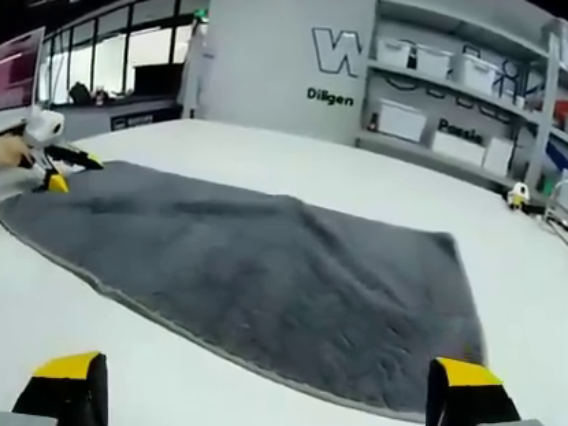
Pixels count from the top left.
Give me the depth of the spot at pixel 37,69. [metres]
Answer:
Approximately 4.614 metres.
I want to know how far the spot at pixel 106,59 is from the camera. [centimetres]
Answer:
I'd say 396.3 centimetres.
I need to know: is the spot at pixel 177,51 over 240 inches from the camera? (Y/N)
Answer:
N.
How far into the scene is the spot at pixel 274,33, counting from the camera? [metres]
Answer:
The camera is 2.513 metres from the spot at pixel 274,33.
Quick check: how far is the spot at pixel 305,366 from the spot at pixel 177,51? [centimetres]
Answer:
About 437.6 centimetres, straight-line.
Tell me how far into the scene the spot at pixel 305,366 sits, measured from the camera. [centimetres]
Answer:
I'd estimate 19.7 centimetres.
